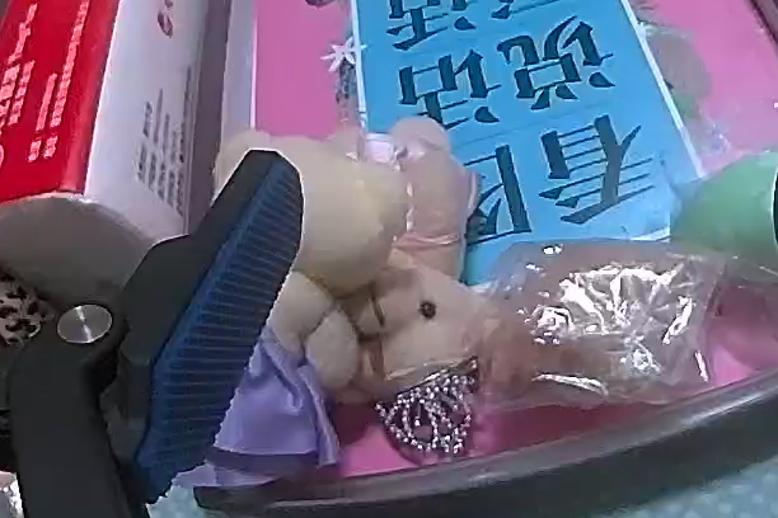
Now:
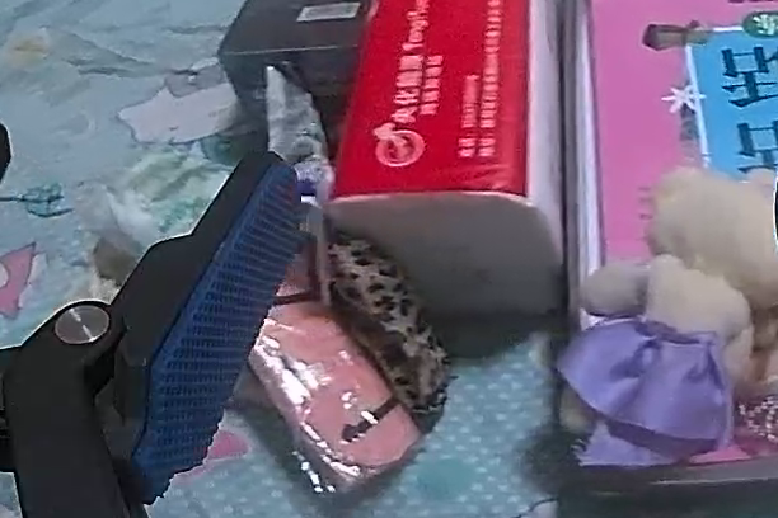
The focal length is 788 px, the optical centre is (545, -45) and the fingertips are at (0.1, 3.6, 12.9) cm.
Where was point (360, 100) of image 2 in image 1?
out of view
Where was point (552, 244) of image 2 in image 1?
[145, 242]
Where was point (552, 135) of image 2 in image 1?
[163, 123]
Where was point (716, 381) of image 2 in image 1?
[284, 384]
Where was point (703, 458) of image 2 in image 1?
[348, 473]
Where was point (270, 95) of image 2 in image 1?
out of view
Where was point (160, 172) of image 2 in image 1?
out of view
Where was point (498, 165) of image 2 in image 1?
[60, 163]
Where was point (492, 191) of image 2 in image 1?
[51, 191]
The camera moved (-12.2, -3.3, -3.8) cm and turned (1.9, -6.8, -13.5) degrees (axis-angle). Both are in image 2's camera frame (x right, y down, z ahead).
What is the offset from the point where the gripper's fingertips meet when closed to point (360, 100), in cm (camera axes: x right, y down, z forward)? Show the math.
Same point in image 1: out of view, so can't triangulate
Depth by eye ≈ 28.7 cm
Right of the camera ≈ -7.0 cm
Down from the camera ≈ 5.5 cm
Offset = (right, down, depth) - fingertips = (-7.0, 5.5, 28.7) - (0.1, 3.6, 12.9) = (-7.1, 1.9, 15.8) cm
Between the fingers? no
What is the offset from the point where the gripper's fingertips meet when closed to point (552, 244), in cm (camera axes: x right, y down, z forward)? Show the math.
Same point in image 1: (145, 242)
Lens distortion: too large to triangulate
Depth by eye ≈ 26.7 cm
Right of the camera ≈ 0.2 cm
Down from the camera ≈ 10.3 cm
Offset = (right, down, depth) - fingertips = (0.2, 10.3, 26.7) - (0.1, 3.6, 12.9) = (0.1, 6.7, 13.8) cm
Between the fingers? no
